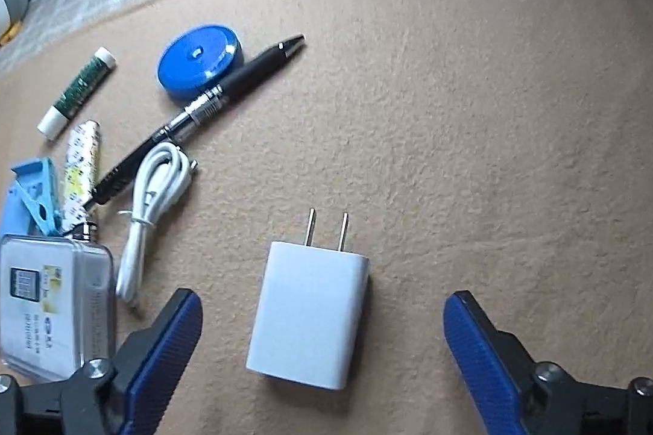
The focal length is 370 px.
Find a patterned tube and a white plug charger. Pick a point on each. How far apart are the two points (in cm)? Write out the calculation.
Patterned tube: pixel (81, 162), depth ≈ 17.7 cm
White plug charger: pixel (310, 312), depth ≈ 11.9 cm
Offset across the image ≈ 14.3 cm
Depth offset = 17.7 − 11.9 = 5.8 cm
Straight-line distance = √(offset across the image² + depth offset²) = √(14.3² + 5.8²) = 15.4 cm
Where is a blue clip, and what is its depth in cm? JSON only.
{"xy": [33, 198], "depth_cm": 18.1}
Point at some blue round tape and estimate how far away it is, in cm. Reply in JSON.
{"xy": [199, 62], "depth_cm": 18.5}
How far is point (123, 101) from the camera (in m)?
0.202
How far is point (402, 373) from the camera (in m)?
0.127
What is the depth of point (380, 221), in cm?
15.1
